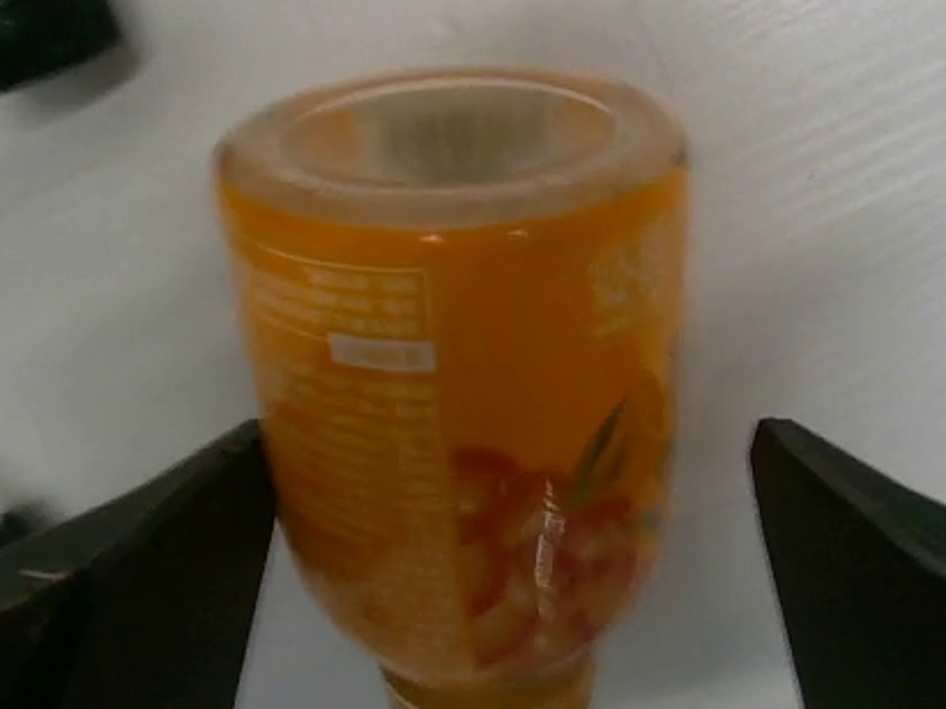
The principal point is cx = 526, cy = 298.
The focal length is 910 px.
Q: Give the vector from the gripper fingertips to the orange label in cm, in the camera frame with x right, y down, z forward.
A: (-0.5, -1.1, -4.1)
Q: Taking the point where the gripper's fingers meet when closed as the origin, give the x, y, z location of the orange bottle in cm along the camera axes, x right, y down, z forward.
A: (-0.6, -3.0, -4.9)
